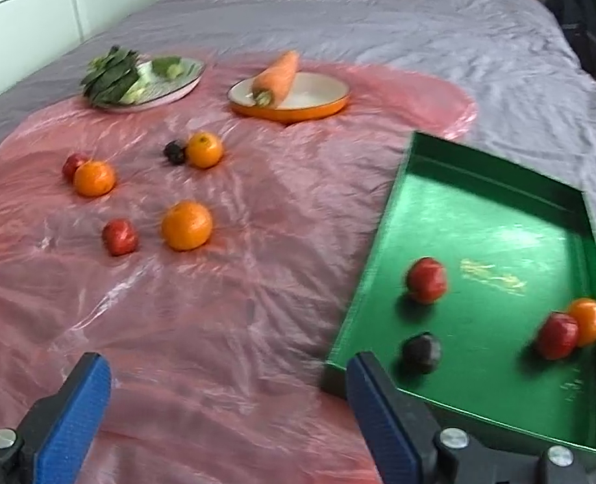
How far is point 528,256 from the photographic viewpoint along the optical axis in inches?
13.06

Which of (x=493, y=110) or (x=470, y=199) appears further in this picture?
(x=493, y=110)

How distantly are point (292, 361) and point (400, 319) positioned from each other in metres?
0.086

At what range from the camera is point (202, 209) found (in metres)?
0.339

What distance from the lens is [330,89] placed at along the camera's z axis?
21.96 inches

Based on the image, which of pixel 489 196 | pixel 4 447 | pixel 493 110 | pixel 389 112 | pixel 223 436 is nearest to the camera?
pixel 4 447

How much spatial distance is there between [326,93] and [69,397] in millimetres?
539

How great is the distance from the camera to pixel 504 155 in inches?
17.95

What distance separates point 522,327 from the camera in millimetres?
276

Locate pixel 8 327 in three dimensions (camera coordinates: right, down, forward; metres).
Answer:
(-0.229, 0.069, 0.254)

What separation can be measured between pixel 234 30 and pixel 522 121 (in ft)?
2.108

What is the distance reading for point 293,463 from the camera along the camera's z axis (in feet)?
0.651

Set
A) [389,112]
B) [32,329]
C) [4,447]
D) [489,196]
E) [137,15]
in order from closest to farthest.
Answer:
[4,447] < [32,329] < [489,196] < [389,112] < [137,15]

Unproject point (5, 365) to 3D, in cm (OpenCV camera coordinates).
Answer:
(-21.4, 9.3, 22.9)

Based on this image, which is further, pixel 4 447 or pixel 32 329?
pixel 32 329

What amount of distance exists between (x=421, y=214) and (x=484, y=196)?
0.090 metres

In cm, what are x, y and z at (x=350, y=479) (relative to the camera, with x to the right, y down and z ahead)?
(3.4, 12.7, 18.9)

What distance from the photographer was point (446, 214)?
14.43 inches

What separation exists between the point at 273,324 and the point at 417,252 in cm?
14.0

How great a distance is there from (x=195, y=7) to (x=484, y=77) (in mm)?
873

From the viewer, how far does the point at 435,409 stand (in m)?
0.205

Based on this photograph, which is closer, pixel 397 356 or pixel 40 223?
pixel 397 356

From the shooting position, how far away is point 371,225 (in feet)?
1.130
